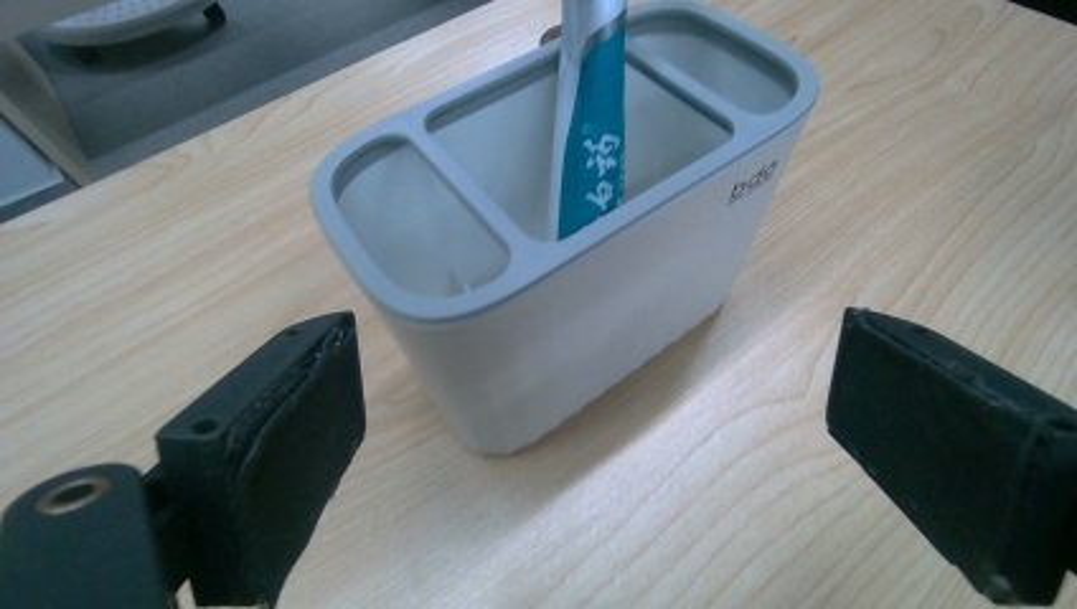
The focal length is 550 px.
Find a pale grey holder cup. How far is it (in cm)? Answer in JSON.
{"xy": [529, 315], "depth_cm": 14.1}
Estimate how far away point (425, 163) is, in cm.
16.5
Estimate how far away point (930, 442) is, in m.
0.07
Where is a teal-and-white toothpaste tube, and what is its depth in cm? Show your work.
Position in the image: (588, 123)
Opposite edges: (557, 117), (623, 120)
Apparent size = √((623 - 557)² + (120 - 117)²) = 66 px
Physical size ≈ 2.1 cm
Distance = focal length × physical size / apparent size = 550 × 2.1 / 66 = 17.5 cm
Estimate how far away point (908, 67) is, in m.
0.34
